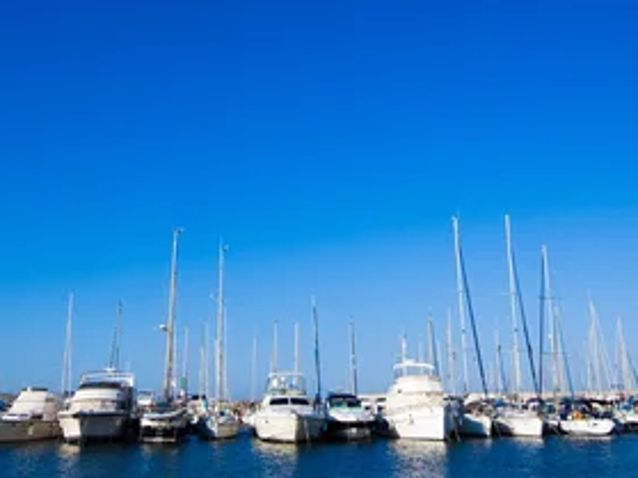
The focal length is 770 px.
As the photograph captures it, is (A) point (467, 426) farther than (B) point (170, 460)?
Yes

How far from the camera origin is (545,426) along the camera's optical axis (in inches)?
3090

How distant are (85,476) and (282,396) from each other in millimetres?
26015

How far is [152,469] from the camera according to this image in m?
47.1

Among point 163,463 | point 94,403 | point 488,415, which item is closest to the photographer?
point 163,463

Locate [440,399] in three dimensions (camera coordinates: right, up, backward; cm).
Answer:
(1076, -1437, -6892)

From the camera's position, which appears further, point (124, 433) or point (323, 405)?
point (323, 405)

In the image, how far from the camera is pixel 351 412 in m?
69.5

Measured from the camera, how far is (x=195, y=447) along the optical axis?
6575 centimetres

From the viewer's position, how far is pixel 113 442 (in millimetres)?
63424

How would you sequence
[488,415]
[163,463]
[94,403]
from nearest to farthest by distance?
[163,463] < [94,403] < [488,415]

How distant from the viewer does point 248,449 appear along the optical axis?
63.5 m

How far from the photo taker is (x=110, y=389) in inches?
2591

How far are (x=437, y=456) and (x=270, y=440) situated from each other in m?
15.6

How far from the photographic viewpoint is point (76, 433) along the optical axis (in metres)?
61.2

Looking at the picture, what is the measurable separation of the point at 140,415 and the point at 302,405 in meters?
16.4

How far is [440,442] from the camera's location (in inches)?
2548

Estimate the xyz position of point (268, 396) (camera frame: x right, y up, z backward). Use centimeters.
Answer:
(-469, -1467, -7115)

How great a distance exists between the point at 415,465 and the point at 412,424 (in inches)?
668

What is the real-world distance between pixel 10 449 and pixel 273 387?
26.8 metres

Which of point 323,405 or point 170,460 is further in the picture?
point 323,405

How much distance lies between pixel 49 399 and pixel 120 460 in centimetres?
2257

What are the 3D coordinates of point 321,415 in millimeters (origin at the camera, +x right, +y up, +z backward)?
(161, -15692, -68362)
